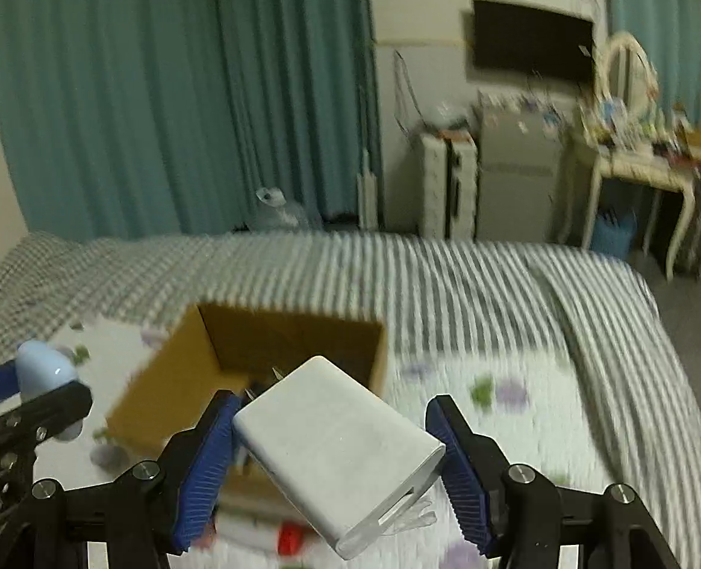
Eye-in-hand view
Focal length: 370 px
Operator: At what distance from the camera does the spot at pixel (40, 309) appear?
1) 0.17 metres
2) 0.52 metres
3) 0.30 metres
Robot: 2
Operator: At what distance from the camera does the spot at pixel (247, 118) appear?
1) 2.14 metres
2) 0.60 metres
3) 1.13 metres
Robot: 1
Operator: At what distance from the camera does the spot at pixel (604, 442) appear?
1) 0.58 metres
2) 0.30 metres
Robot: 2
Operator: At what distance from the camera does the spot at pixel (216, 141) appear?
1) 1.98 metres
2) 1.40 metres
Robot: 1
Operator: At what distance from the camera does the spot at pixel (527, 184) appear?
1) 1.14 metres
2) 1.72 metres
Robot: 2
Operator: At what distance from the camera does the spot at pixel (474, 358) appear?
1) 0.84 metres
2) 1.62 metres
3) 0.43 metres
Robot: 3
